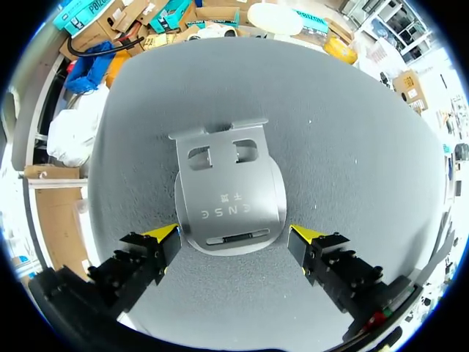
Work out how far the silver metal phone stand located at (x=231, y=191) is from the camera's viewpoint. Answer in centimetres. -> The silver metal phone stand located at (x=231, y=191) sits about 9.6 centimetres away.
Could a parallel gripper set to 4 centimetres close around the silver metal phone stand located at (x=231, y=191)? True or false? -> False.
